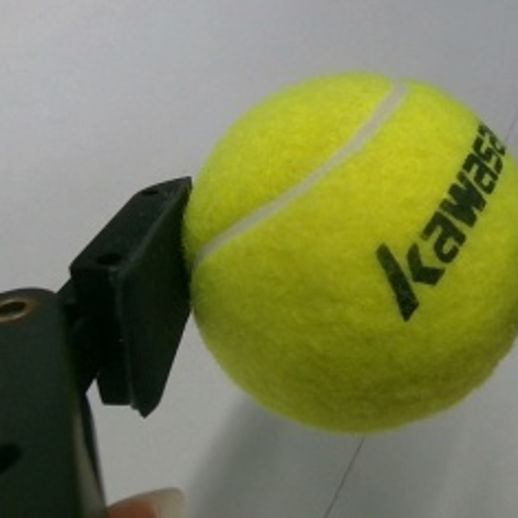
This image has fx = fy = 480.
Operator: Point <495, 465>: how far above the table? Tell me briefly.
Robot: Its height is 0 millimeters.
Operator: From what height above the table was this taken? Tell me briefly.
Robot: The camera is at 161 millimeters.
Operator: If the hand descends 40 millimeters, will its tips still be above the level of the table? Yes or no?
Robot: yes
